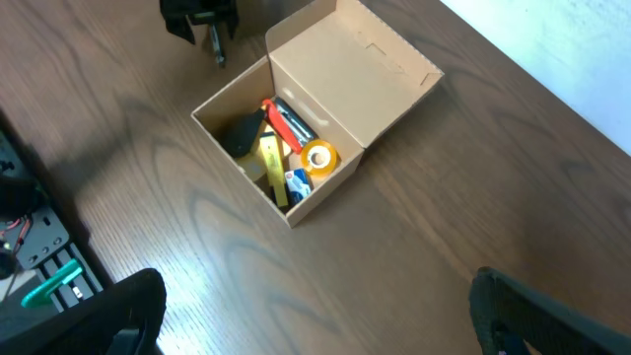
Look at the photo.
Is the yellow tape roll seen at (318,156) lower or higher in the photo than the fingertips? higher
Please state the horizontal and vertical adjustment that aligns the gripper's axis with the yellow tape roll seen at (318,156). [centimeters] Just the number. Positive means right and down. [0.7, 10.9]
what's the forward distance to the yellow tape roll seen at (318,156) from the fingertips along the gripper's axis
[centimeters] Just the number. 39.6
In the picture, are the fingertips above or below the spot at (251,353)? above
